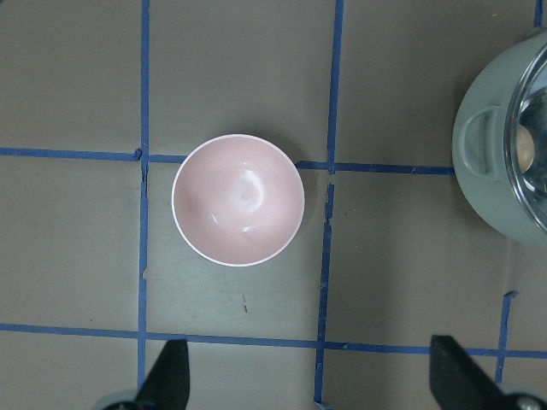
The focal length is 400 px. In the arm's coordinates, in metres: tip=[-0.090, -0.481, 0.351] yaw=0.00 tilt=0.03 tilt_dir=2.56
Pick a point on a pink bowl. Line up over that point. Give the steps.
Pink bowl: at (238, 192)
Where the gripper would land: (293, 234)
Gap right in the image ≈ -0.070 m
Gap up in the image ≈ 0.045 m
Image right, in the arm's axes = (cos(yaw), sin(yaw)) = (cos(0.00), sin(0.00)) = (1.000, 0.000)
Image up, in the arm's axes = (-sin(yaw), cos(yaw)) = (0.000, 1.000)
Move = gap right * image right + gap up * image up = -0.070 * (1.000, 0.000) + 0.045 * (0.000, 1.000) = (-0.070, 0.045) m
Goal = tip + move = (-0.090, -0.481) + (-0.070, 0.045) = (-0.160, -0.436) m
Distance to move = sqrt((-0.070)^2 + 0.045^2) = 0.083 m
Lined up already (within 0.02 m)? 0.083 >= 0.02, so no
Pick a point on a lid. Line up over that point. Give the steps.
Lid: at (525, 137)
Where the gripper would land: (293, 234)
Gap right in the image ≈ 0.251 m
Gap up in the image ≈ 0.106 m
Image right, in the arm's axes = (cos(yaw), sin(yaw)) = (cos(0.00), sin(0.00)) = (1.000, 0.000)
Image up, in the arm's axes = (-sin(yaw), cos(yaw)) = (0.000, 1.000)
Move = gap right * image right + gap up * image up = 0.251 * (1.000, 0.000) + 0.106 * (0.000, 1.000) = (0.251, 0.106) m
Goal = tip + move = (-0.090, -0.481) + (0.251, 0.106) = (0.161, -0.375) m
Distance to move = sqrt(0.251^2 + 0.106^2) = 0.272 m
Lined up already (within 0.02 m)? 0.272 >= 0.02, so no
